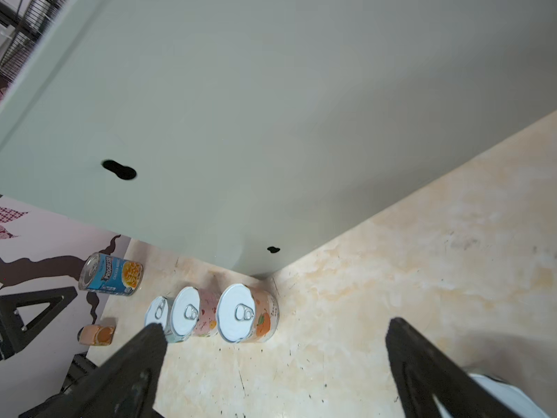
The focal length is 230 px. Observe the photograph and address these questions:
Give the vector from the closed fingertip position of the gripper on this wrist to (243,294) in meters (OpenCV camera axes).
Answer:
(-0.050, 0.070, 0.252)

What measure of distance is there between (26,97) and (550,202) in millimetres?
447

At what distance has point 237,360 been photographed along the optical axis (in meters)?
0.386

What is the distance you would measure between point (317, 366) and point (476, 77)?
0.345 meters

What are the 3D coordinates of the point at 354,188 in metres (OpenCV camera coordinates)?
(0.089, -0.024, 0.278)

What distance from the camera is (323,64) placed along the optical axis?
0.159m

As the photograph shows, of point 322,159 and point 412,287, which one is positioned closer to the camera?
point 322,159

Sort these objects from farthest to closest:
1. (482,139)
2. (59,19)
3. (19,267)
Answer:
(19,267) > (482,139) > (59,19)

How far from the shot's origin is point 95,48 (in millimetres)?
121

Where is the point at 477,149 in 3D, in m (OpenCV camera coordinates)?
(0.245, -0.069, 0.289)

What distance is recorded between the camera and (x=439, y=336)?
0.261m

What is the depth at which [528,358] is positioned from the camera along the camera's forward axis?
0.729 ft

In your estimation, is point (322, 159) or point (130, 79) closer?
point (130, 79)

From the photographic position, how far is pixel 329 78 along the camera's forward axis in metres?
0.168

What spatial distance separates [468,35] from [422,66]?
34 mm

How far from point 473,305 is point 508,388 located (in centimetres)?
8.7

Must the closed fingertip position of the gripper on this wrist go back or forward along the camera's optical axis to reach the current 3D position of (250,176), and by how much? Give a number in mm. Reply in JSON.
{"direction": "forward", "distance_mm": 123}

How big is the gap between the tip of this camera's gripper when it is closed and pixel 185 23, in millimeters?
151

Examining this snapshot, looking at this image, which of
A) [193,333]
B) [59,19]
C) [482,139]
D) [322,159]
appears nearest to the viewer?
[59,19]

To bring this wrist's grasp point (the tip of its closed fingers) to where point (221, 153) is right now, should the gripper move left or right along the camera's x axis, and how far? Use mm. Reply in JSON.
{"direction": "left", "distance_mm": 45}

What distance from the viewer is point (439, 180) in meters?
0.314

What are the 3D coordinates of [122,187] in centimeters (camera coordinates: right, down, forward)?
(-13.0, -1.7, 19.2)

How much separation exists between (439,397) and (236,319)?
306 millimetres

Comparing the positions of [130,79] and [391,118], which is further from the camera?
[391,118]

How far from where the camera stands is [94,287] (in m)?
0.549

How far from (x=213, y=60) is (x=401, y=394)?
0.590 feet

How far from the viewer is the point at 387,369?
0.905ft
